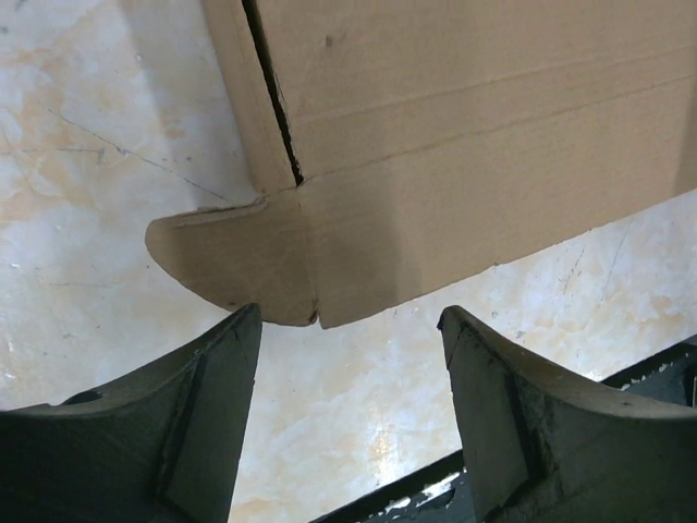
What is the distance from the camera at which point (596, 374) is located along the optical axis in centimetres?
31.4

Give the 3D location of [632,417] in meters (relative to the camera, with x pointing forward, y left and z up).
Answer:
(0.049, -0.032, -0.018)

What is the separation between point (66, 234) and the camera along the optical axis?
16.3 cm

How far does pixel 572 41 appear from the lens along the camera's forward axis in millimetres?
163

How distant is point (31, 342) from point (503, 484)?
177 millimetres

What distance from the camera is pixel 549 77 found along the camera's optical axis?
0.530ft

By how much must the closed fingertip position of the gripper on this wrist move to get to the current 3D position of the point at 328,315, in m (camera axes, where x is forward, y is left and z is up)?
(0.001, 0.010, 0.000)

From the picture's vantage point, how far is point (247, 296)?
146mm

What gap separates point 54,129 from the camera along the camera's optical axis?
15.5 centimetres

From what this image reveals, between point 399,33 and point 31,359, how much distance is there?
7.21 inches

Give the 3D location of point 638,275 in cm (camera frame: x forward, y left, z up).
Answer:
(31.1, -21.0, -1.0)

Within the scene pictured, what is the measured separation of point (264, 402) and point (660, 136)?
22.7cm

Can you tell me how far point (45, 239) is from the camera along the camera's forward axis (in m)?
0.160

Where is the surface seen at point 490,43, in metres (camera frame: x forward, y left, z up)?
(0.148, -0.048, 0.077)

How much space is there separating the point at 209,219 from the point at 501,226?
0.111 metres

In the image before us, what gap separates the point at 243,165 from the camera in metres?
0.184

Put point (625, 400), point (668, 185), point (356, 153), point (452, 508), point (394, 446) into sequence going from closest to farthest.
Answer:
point (625, 400), point (356, 153), point (668, 185), point (394, 446), point (452, 508)

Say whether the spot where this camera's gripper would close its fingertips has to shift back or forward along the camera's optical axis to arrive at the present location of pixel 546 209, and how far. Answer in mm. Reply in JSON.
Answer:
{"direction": "forward", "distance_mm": 29}

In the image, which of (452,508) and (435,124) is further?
(452,508)

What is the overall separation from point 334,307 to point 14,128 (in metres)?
0.131

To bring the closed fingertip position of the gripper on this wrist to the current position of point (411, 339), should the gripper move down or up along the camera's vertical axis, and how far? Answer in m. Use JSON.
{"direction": "down", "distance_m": 0.024}

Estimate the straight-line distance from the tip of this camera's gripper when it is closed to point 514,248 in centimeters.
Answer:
7.7

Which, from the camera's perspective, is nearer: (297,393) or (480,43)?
(480,43)

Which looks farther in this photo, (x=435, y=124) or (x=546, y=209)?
(x=546, y=209)

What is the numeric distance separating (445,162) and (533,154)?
41 millimetres

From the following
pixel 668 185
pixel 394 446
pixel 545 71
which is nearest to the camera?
pixel 545 71

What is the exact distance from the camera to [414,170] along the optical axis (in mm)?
147
